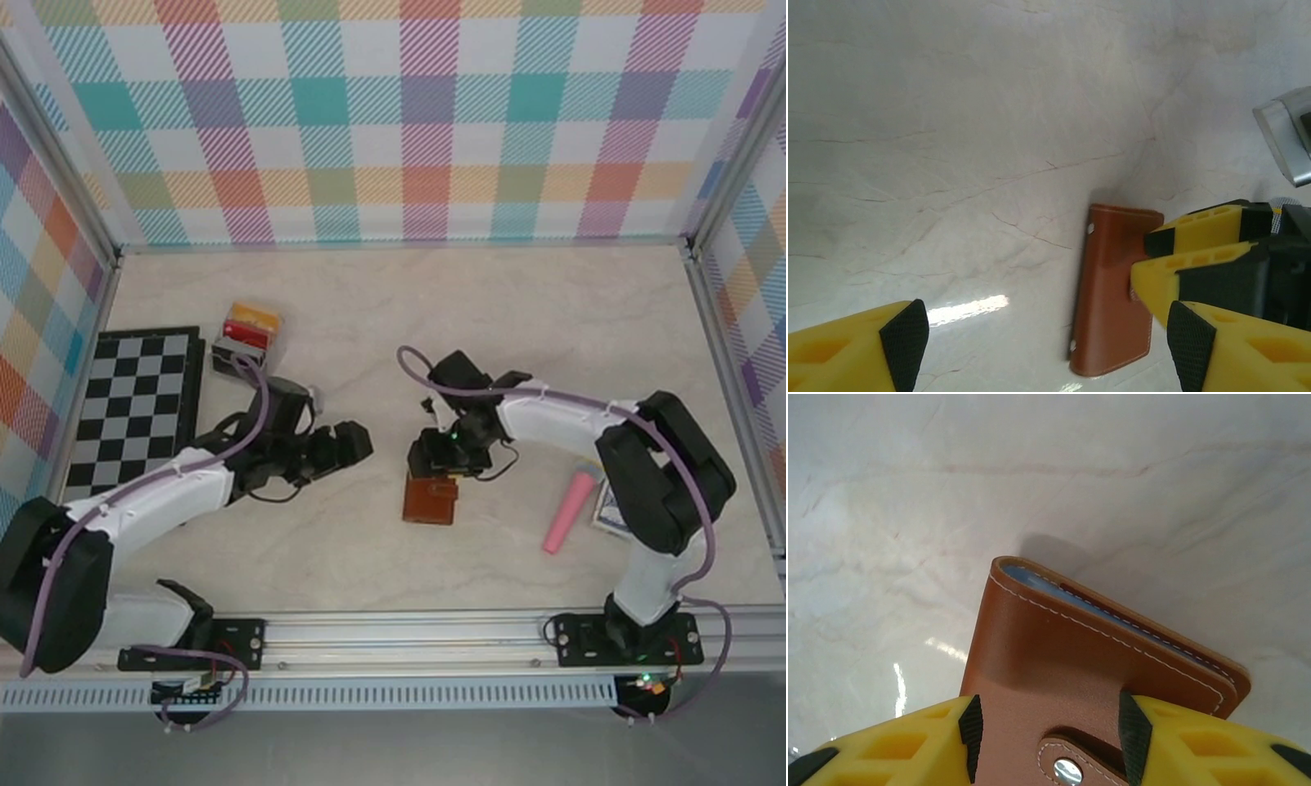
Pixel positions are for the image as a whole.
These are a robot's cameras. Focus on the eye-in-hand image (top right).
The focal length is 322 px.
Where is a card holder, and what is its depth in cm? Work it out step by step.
Pixel: (1114, 298)
Opposite edges: (1106, 372), (1124, 207)
Size in the image = √((1124 − 1106)² + (372 − 207)²) = 166 px
Physical size ≈ 10.7 cm
Distance from the camera = focal length × physical size / size in the image = 322 × 10.7 / 166 = 20.8 cm
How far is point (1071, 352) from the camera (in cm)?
20.1
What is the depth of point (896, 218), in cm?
13.1
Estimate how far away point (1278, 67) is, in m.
0.374
